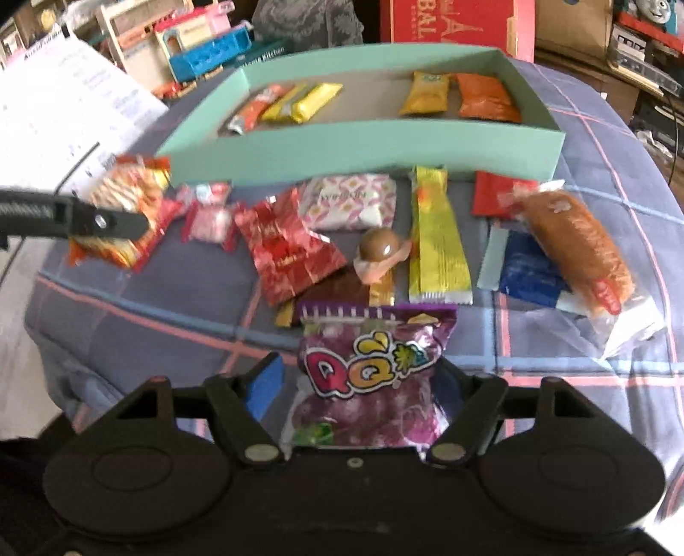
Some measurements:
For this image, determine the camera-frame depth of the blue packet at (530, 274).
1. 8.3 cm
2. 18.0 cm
2. 18.0 cm
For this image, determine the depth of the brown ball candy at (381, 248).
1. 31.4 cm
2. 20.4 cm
2. 20.4 cm
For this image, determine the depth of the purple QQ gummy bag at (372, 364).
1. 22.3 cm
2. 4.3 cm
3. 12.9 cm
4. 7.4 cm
3. 12.9 cm
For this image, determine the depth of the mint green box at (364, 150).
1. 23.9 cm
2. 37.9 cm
1. 23.9 cm
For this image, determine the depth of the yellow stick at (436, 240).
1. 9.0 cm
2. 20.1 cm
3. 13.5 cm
2. 20.1 cm
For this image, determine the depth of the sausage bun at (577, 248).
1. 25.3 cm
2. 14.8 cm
2. 14.8 cm
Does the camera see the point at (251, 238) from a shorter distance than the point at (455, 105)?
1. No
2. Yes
2. Yes
